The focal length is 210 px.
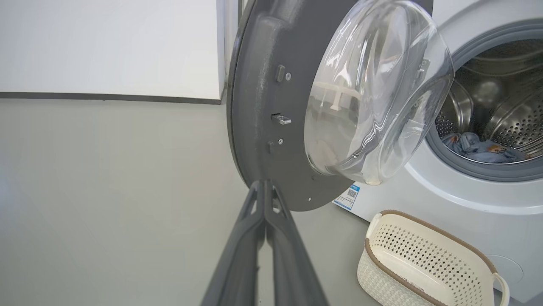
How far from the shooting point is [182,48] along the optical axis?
1.273 metres

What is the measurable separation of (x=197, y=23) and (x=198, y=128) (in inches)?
25.41

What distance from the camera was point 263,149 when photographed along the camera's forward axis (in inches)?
9.01

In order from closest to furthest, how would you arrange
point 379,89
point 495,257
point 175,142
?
point 379,89 → point 495,257 → point 175,142

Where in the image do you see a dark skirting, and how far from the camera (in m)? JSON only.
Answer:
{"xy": [105, 97], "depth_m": 1.345}

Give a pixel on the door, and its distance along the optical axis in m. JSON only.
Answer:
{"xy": [259, 84], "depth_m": 0.194}

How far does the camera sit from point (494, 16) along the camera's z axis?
1.172 ft

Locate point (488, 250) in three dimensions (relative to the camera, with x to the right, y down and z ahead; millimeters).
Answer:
(537, 251, 486)

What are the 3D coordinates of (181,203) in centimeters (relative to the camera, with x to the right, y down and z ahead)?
(-29.9, 18.4, 69.7)

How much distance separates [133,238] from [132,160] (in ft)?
1.352

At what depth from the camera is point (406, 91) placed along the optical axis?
255mm

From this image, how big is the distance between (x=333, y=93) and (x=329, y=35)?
0.202 feet

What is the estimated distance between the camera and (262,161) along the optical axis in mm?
234

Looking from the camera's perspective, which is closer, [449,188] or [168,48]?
[449,188]

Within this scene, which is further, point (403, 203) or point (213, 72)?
point (213, 72)

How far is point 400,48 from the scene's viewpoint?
23.4 cm

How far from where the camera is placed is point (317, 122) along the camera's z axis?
261 mm

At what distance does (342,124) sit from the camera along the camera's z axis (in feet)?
0.835

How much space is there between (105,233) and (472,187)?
96.2cm
